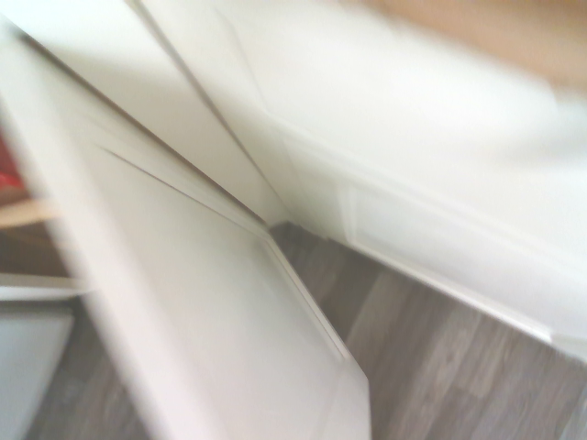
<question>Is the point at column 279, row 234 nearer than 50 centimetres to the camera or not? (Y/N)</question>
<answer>N</answer>
